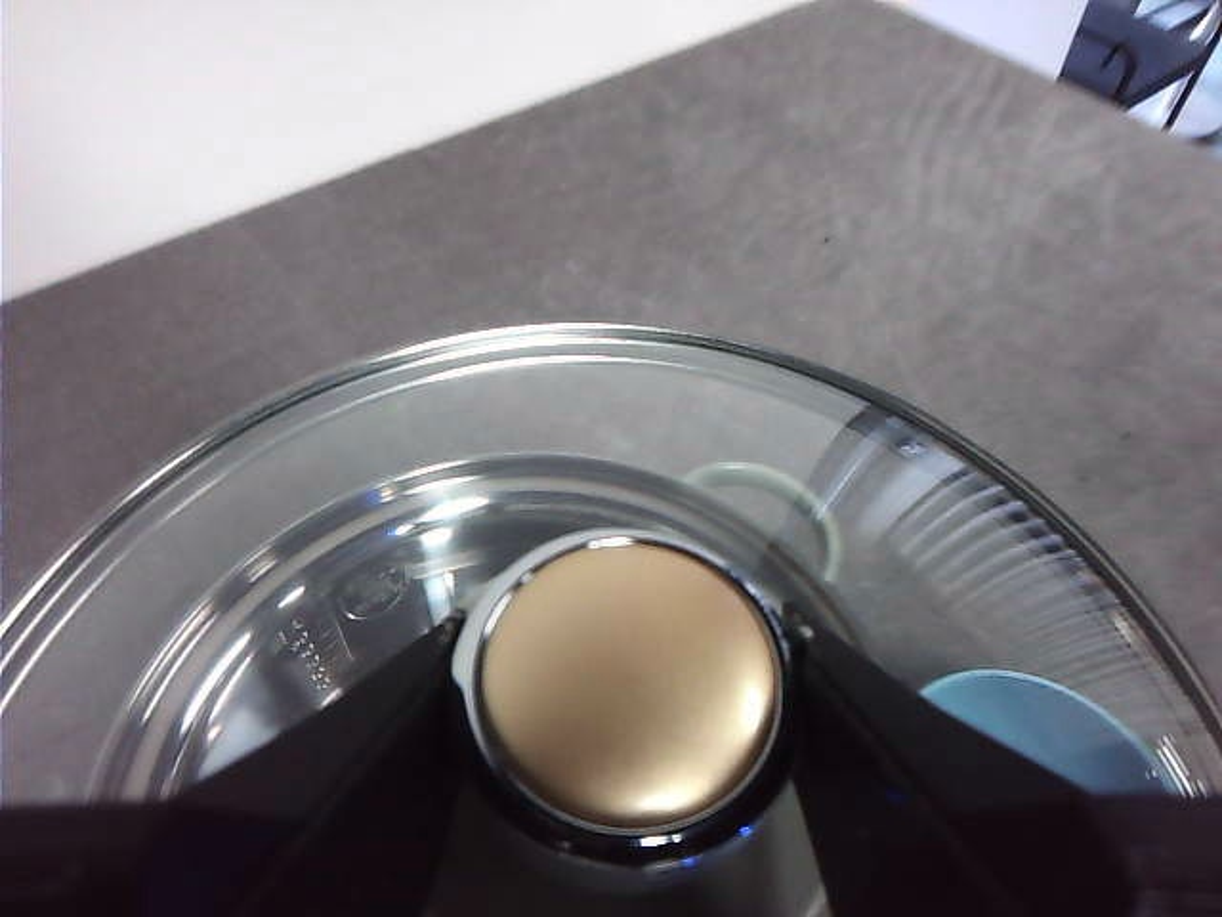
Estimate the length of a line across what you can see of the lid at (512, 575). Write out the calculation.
Physical size ≈ 20.0 cm
Endpoints: (44, 575), (1117, 575)
Size in pixels = 1117 − 44 = 1073 px
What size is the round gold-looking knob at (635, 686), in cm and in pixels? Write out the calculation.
Physical size ≈ 3.5 cm
Endpoints: (480, 686), (778, 686)
Size in pixels = 778 − 480 = 298 px
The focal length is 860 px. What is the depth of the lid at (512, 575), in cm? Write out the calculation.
Depth = focal length × physical size ÷ size in pixels = 860 × 20.0 ÷ 1073 = 16.0 cm
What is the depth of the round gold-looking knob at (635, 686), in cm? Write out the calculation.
Depth = focal length × physical size ÷ size in pixels = 860 × 3.5 ÷ 298 = 10.1 cm
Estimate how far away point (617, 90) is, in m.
0.78
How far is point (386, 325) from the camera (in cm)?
57.4
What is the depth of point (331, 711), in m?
0.10
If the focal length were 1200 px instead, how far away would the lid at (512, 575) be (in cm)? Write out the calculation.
Depth = focal length × physical size ÷ size in pixels = 1200 × 20.0 ÷ 1073 = 22.4 cm
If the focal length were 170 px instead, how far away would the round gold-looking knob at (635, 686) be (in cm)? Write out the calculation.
Depth = focal length × physical size ÷ size in pixels = 170 × 3.5 ÷ 298 = 2.0 cm
